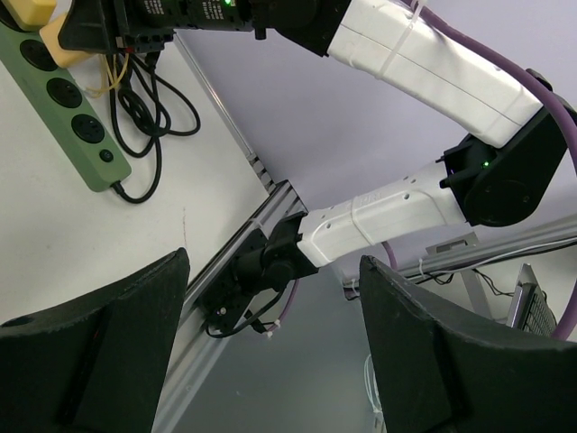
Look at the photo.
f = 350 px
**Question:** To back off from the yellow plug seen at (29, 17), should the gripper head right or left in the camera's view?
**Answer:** Right

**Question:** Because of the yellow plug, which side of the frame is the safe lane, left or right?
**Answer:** Right

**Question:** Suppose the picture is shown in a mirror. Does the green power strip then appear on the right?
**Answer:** Yes

